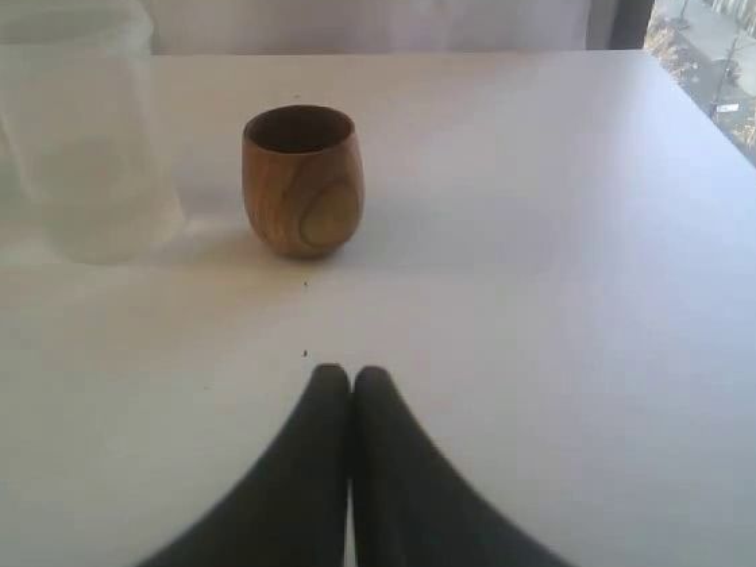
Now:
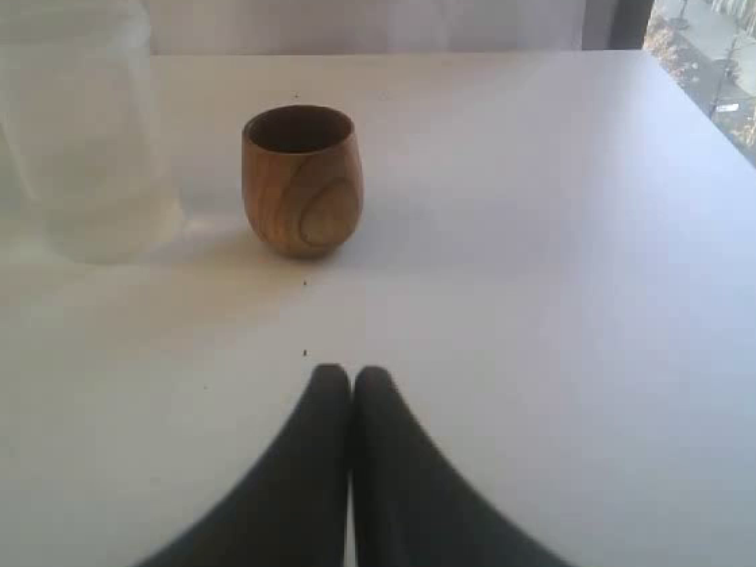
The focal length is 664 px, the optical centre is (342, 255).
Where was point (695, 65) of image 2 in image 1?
[696, 65]
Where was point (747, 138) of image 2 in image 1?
[747, 138]
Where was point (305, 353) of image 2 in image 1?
[305, 353]
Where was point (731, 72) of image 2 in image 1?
[731, 72]
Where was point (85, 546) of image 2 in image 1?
[86, 547]
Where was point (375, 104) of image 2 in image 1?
[376, 104]
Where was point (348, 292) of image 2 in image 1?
[349, 292]
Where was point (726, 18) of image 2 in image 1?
[727, 18]
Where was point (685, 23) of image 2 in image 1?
[685, 23]
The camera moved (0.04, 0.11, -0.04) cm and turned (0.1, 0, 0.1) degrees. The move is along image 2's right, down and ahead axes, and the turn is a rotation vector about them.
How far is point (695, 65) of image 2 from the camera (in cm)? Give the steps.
Same point in image 1: (696, 65)
Lens distortion: small
Corrected for the turn = (696, 65) rotated by (-0.1, 0, -0.1) degrees = (695, 66)
Parallax in y = 66 - 65 = 1 px, too small to triangulate
Depth by eye: about 153.0 cm
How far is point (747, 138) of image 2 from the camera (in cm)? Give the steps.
Same point in image 1: (747, 138)
Lens distortion: small
Corrected for the turn = (747, 138) rotated by (-0.1, 0, -0.1) degrees = (747, 138)
Parallax in x = 747 - 747 = 0 px, too small to triangulate
Depth by eye: about 140.9 cm
